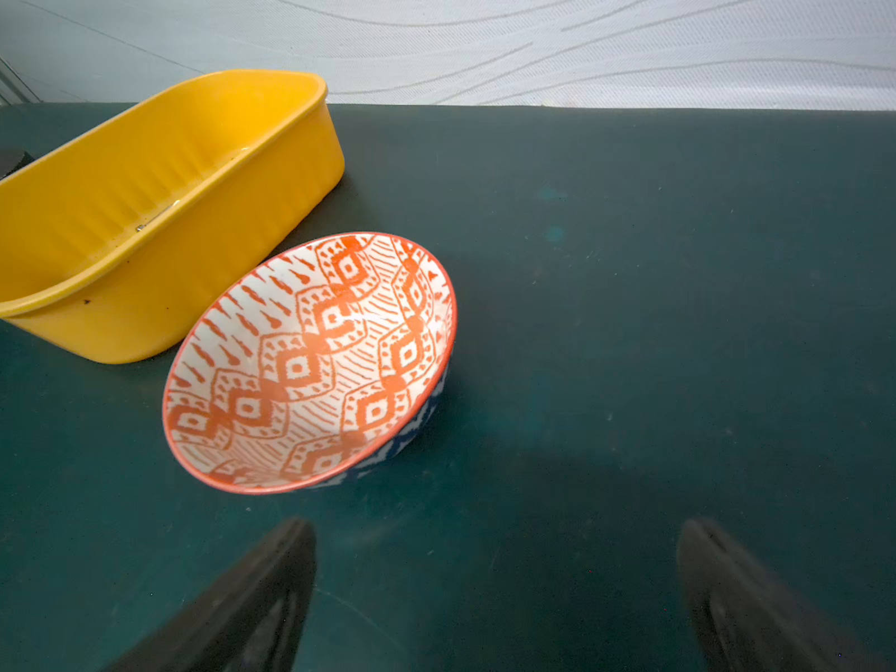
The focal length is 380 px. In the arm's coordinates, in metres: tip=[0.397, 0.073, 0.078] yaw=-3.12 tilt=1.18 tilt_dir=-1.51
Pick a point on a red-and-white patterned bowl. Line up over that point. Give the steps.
Red-and-white patterned bowl: pixel (305, 383)
Where the gripper would land: (503, 591)
Offset right in the image ≈ -0.098 m
Offset up in the image ≈ 0.082 m
Image right, in the arm's axes = (cos(yaw), sin(yaw)) = (cos(-3.12), sin(-3.12)) = (-1.000, -0.022)
Image up, in the arm's axes = (-sin(yaw), cos(yaw)) = (0.022, -1.000)
Move = offset right × image right + offset up × image up = -0.098 × (-1.000, -0.022) + 0.082 × (0.022, -1.000) = (0.100, -0.080) m
New position = tip + move = (0.397, 0.073) + (0.100, -0.080) = (0.497, -0.007) m
Distance to move = √(0.100² + (-0.080)²) = 0.128 m
Lined up before the move (within 0.02 m)? 0.128 ≥ 0.02, so no
